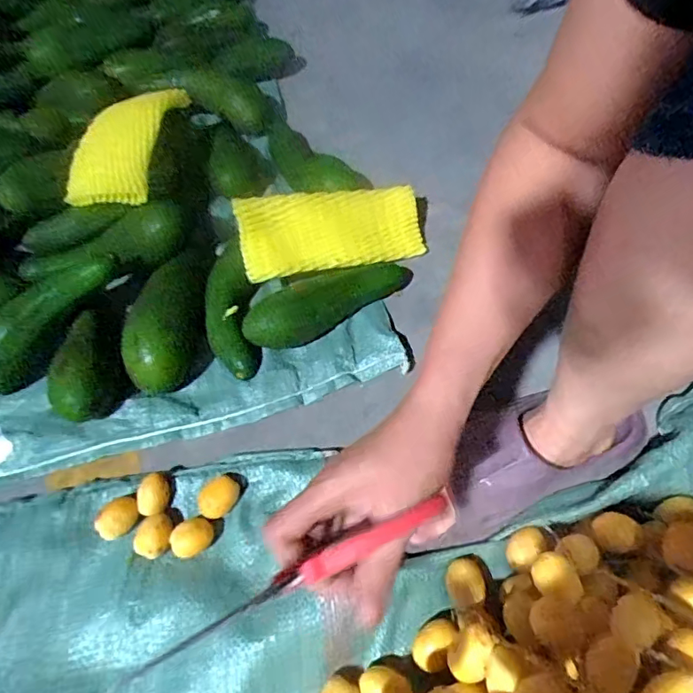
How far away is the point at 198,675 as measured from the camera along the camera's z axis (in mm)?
395

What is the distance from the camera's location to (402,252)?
2.062 ft

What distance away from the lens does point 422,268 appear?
63.0 centimetres

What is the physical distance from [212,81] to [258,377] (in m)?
0.532

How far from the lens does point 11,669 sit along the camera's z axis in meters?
0.401

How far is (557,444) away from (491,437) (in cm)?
5.4

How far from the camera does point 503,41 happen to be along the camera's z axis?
90.8 centimetres

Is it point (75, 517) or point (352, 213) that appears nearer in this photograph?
point (75, 517)

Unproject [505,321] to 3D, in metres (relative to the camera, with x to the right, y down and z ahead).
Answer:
(0.096, -0.015, 0.305)

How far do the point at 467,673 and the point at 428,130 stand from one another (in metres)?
0.832

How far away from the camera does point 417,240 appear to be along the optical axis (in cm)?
63.5

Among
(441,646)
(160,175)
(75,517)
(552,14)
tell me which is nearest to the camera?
(441,646)

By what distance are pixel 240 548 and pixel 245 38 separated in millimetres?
785

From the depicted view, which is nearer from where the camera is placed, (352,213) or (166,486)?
(166,486)

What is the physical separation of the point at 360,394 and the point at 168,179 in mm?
344

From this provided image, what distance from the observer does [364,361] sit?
1.819ft

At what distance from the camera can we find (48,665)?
404mm

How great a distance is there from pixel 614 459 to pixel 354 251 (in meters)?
0.352

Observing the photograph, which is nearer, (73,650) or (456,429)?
(456,429)

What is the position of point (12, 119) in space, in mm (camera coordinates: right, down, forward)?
(-503, -343, 762)

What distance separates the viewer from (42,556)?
0.449m

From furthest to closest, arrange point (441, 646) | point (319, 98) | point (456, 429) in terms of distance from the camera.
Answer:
point (319, 98) → point (441, 646) → point (456, 429)

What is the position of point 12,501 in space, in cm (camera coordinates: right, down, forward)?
(-32.3, 15.0, 49.0)
